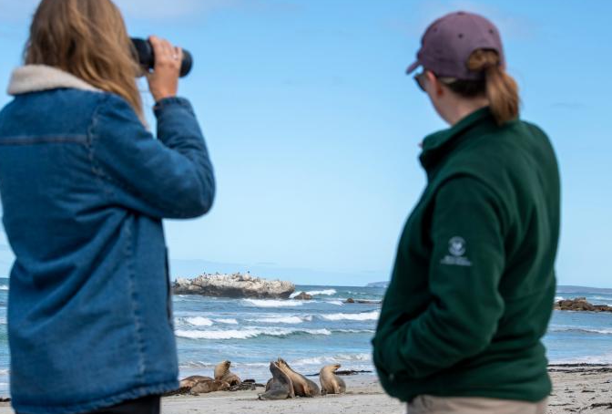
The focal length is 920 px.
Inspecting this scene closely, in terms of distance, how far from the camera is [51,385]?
86.1 inches

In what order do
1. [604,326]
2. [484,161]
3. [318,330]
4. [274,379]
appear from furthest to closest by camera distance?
[604,326]
[318,330]
[274,379]
[484,161]

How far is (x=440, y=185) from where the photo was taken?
2183 millimetres

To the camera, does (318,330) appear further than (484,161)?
Yes

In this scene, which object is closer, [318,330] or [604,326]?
[318,330]

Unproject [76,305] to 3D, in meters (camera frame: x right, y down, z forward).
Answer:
(-0.54, 0.23, 2.16)

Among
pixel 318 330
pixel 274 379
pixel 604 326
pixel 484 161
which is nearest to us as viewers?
pixel 484 161

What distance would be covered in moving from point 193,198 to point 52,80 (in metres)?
0.46

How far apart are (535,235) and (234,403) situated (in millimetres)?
8464

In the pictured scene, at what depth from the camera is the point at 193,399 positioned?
11030 mm

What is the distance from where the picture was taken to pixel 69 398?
217 centimetres

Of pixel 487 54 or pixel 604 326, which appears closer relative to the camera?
pixel 487 54

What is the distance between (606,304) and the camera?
228 ft

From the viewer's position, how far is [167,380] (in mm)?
2229

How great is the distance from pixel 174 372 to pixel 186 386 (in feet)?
33.7

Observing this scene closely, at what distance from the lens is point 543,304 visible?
235 centimetres

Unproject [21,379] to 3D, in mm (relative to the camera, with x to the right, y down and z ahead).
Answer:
(-699, 424, 2251)

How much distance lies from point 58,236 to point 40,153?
0.21 metres

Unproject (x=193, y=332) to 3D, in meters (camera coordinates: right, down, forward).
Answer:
(-3.05, 3.40, 24.89)

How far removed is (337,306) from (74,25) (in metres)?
48.2

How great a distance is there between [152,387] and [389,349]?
58 centimetres

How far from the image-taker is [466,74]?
2.31 metres

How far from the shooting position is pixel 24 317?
2235 millimetres
